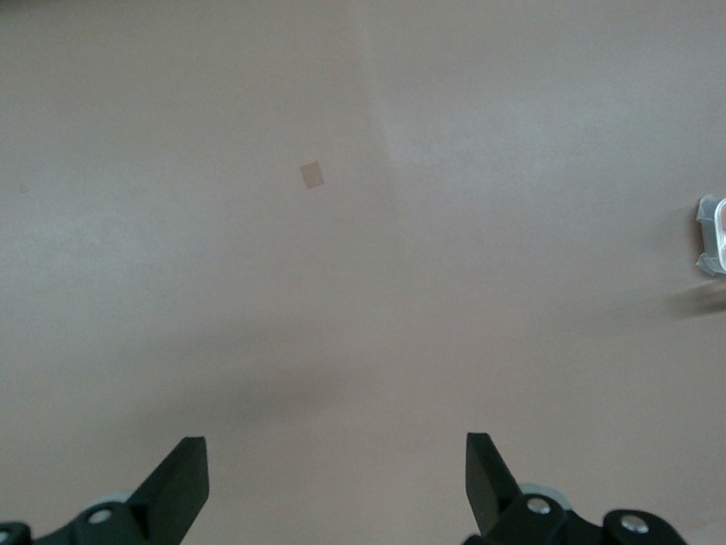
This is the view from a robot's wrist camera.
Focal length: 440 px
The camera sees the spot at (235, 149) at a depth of 54.9 centimeters.
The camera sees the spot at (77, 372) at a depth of 58.0 centimeters.
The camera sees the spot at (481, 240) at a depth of 56.3 centimeters.
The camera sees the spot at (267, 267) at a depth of 56.5 centimeters.
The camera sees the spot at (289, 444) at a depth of 59.1 centimeters.
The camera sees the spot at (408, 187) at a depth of 55.5 centimeters.
